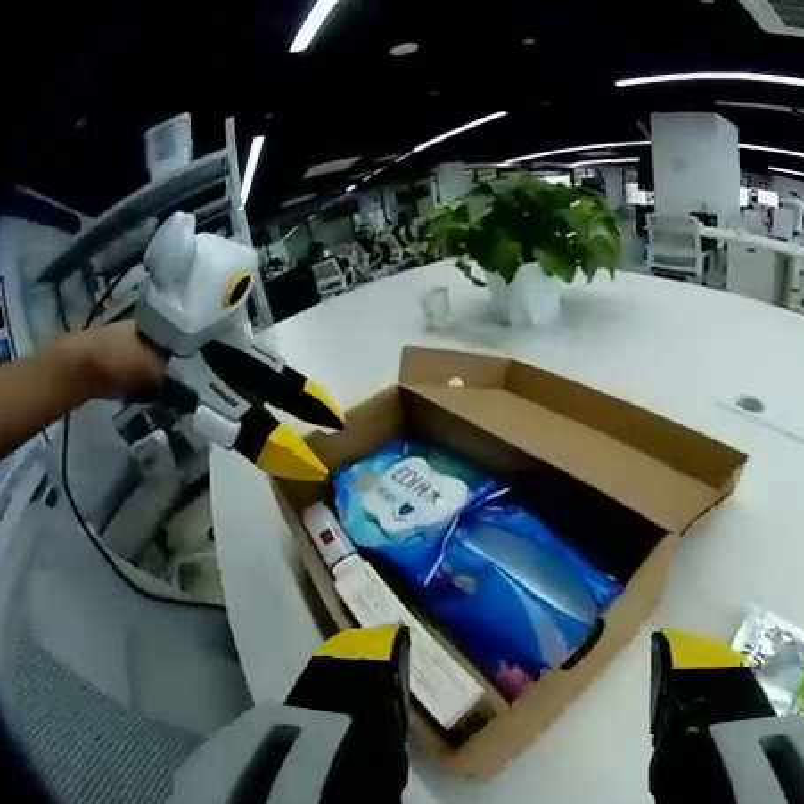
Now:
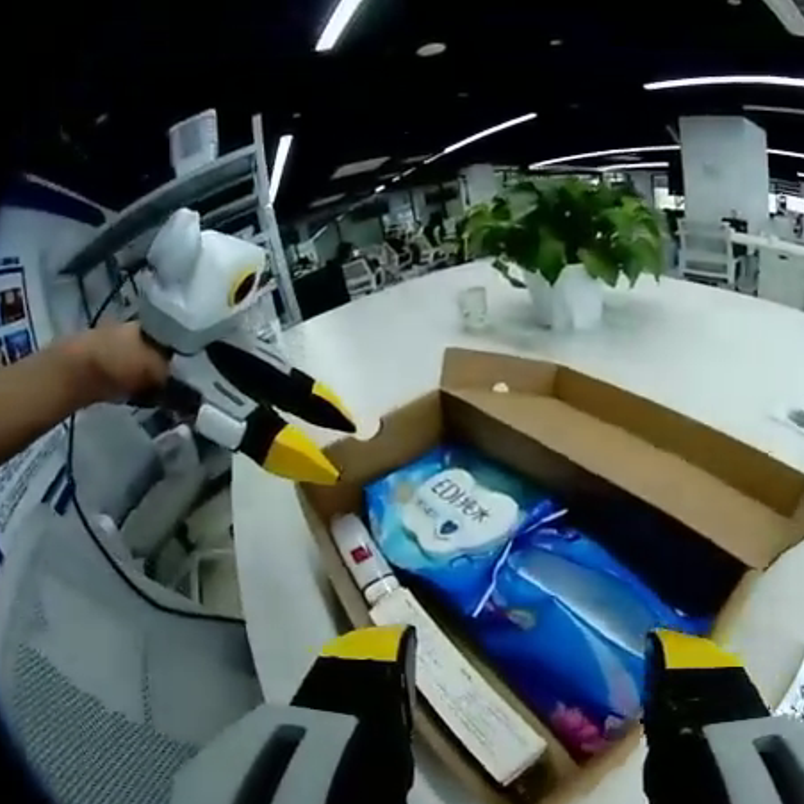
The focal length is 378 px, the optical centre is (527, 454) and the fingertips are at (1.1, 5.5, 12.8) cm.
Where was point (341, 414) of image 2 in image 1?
[330, 411]
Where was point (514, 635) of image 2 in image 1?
[459, 600]
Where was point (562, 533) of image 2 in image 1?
[504, 509]
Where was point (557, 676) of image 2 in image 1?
[495, 633]
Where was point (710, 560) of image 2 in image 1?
[633, 527]
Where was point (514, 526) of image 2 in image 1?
[462, 504]
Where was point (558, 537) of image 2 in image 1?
[500, 512]
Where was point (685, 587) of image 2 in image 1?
[613, 553]
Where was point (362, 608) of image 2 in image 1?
[329, 582]
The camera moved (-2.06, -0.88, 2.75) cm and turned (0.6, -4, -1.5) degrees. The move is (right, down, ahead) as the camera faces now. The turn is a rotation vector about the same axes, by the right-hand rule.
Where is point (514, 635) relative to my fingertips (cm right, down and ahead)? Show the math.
Same point in image 1: (459, 600)
Lens distortion: too large to triangulate
Depth ≈ 18.5 cm
Right of the camera ≈ -0.7 cm
Down from the camera ≈ 9.6 cm
From the fingertips = (right, down, depth) − fingertips = (-0.7, 9.6, 18.5) − (1.1, 5.5, 12.8) = (-1.8, 4.1, 5.7) cm
Between the fingers? no
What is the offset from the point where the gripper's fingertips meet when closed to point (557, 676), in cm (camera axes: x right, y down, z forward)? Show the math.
Same point in image 1: (495, 633)
Lens distortion: too large to triangulate
Depth ≈ 16.4 cm
Right of the camera ≈ 1.5 cm
Down from the camera ≈ 11.0 cm
From the fingertips = (right, down, depth) − fingertips = (1.5, 11.0, 16.4) − (1.1, 5.5, 12.8) = (0.4, 5.5, 3.6) cm
Between the fingers? no
